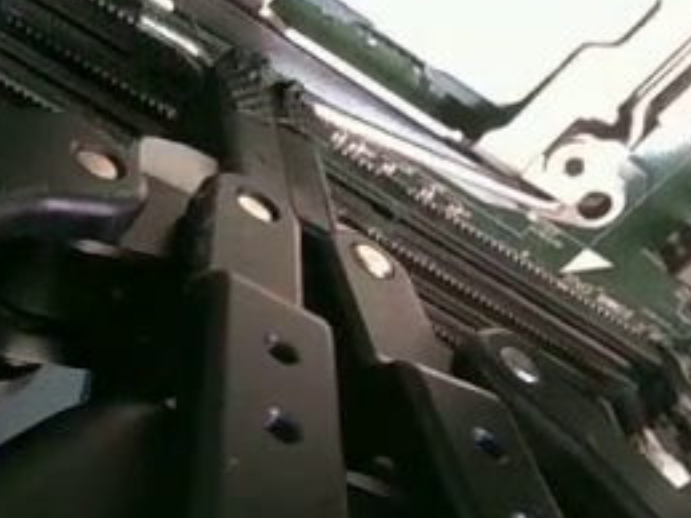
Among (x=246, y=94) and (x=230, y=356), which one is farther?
(x=246, y=94)

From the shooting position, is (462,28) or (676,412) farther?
(676,412)

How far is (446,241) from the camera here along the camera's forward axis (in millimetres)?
183

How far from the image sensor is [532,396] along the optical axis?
4.62 inches

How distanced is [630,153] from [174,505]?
0.12 m

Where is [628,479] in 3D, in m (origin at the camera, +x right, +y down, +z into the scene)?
(0.028, 0.022, 0.113)

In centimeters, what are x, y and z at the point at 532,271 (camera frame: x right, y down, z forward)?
(3.1, 0.2, 19.0)

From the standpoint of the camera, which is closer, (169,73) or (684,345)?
(169,73)

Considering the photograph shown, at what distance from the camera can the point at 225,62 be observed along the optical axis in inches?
6.09

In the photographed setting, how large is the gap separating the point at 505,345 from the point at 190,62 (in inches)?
2.57

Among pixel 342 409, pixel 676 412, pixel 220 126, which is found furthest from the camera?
pixel 676 412

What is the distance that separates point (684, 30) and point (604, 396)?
7.3 centimetres

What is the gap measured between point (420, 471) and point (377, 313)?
0.03m

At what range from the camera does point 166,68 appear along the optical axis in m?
0.16

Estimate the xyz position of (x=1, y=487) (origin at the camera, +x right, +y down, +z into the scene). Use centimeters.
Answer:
(-2.4, 1.6, 7.2)

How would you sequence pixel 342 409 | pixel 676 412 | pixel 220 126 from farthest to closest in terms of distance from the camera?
pixel 676 412 > pixel 220 126 > pixel 342 409

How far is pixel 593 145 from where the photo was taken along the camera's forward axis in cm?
16.8

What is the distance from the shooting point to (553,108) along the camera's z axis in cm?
16.2

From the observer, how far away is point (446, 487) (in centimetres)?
8.9

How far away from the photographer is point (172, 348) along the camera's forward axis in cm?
9.6

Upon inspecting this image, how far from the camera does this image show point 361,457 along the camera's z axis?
10.4 centimetres

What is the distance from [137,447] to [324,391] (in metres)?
0.02
